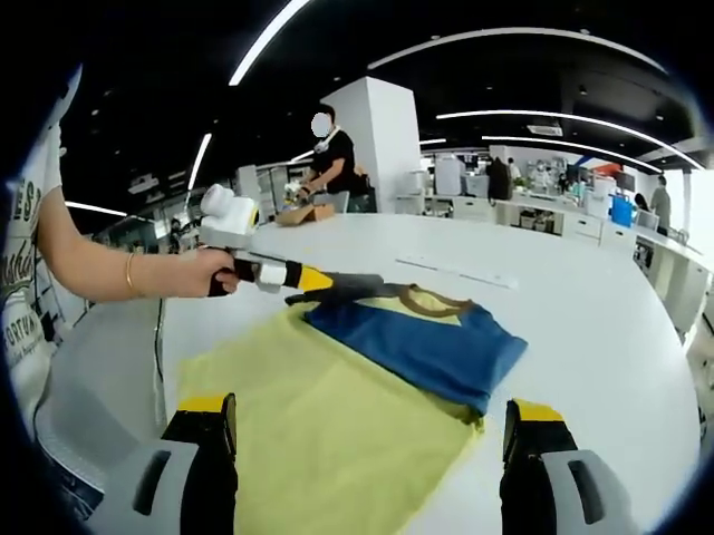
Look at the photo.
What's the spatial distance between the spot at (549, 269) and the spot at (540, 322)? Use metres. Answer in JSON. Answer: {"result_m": 0.266}
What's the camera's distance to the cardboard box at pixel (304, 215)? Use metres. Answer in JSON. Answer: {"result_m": 1.332}
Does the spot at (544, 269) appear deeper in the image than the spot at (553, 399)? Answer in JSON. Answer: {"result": true}
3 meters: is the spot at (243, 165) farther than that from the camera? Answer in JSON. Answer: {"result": true}
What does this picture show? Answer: A person holds a hand-held gripper over a yellow and blue shirt lying on a white table, with the camera's own gripper fingers at the bottom edge.
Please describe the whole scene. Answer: A yellow and blue garment lies partly folded on a large white table, and someone on the left reaches toward it with a black, white and yellow gripper. Behind the table, a person in a black shirt stands near a white pillar, and cluttered counters run along the right. The room has a dark ceiling with long strip lights.
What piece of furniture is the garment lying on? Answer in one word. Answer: Table
